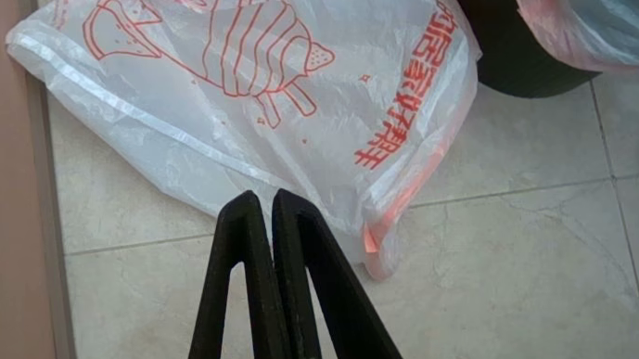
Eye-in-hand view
Input: How much distance separates the camera from the spot at pixel (544, 339)? Use a full sentence.
Output: In camera coordinates, the spot at pixel (544, 339) has a depth of 689 mm.
Input: Checking: how far is the spot at pixel (383, 61) from my camera right now? Use a full sentence.
Output: The camera is separated from the spot at pixel (383, 61) by 607 mm.
Input: how about the spot at pixel (210, 201), is it farther than 1000 mm from the camera
Answer yes or no.
Output: no
Input: From the camera, how far is the spot at pixel (52, 318)? Use a full sentence.
Output: The camera depth at the spot at pixel (52, 318) is 558 mm.
Input: Is it the spot at pixel (387, 16) or the spot at pixel (484, 179) that's closer to the camera? Use a full sentence.
Output: Between the spot at pixel (387, 16) and the spot at pixel (484, 179), the one that comes first in depth is the spot at pixel (387, 16).
Input: More than 290 mm between the camera and the spot at pixel (393, 188)? Answer yes or no.
Output: yes
Input: Could you tell me how far apart the spot at pixel (387, 16) and the spot at pixel (393, 188) really are? Use a full sentence.
Output: The actual distance between the spot at pixel (387, 16) and the spot at pixel (393, 188) is close to 166 mm.
Input: I'd like to know the distance between the spot at pixel (210, 201) and the spot at pixel (52, 318). Use a full sentence.
Output: The Euclidean distance from the spot at pixel (210, 201) to the spot at pixel (52, 318) measures 200 mm.
